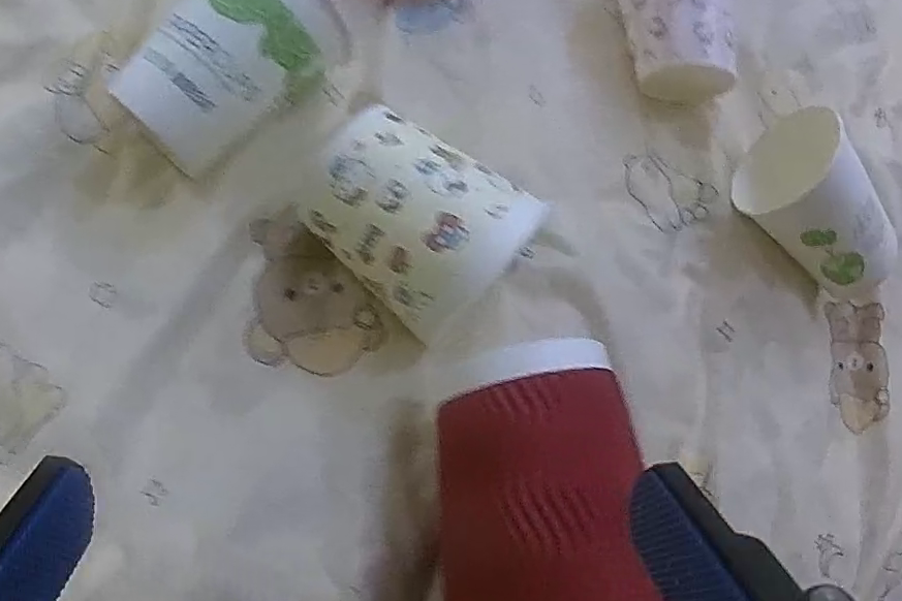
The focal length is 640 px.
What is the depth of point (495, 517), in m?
0.170
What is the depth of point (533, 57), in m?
0.296
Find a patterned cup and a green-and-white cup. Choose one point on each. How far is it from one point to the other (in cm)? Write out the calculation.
Patterned cup: at (418, 221), depth ≈ 20.3 cm
Green-and-white cup: at (232, 56), depth ≈ 22.0 cm
Gap in the image plane ≈ 9.1 cm
Depth gap = 22.0 - 20.3 = 1.7 cm
Distance = √(gap in the image plane² + depth gap²) = √(9.1² + 1.7²) = 9.3 cm
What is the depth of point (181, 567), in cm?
19.5
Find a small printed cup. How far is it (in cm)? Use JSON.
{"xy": [677, 20], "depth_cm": 26.0}
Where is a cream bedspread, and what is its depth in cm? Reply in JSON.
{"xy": [47, 283], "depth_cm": 23.3}
